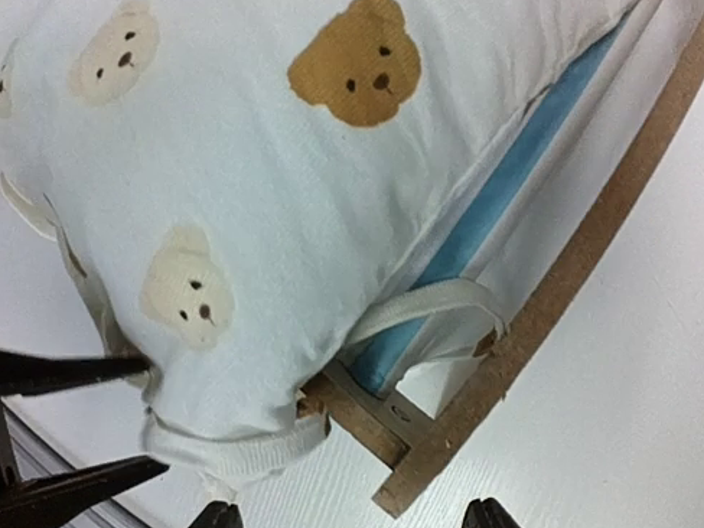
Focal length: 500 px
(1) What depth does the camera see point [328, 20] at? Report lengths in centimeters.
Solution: ~12.6 centimeters
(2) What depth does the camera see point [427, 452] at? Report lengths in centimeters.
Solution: ~15.0 centimeters
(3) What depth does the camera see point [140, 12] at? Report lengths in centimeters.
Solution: ~13.7 centimeters
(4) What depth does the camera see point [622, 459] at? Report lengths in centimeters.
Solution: ~25.4 centimeters
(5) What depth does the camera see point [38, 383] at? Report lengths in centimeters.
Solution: ~14.3 centimeters
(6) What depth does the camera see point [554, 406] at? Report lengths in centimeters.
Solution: ~27.4 centimeters
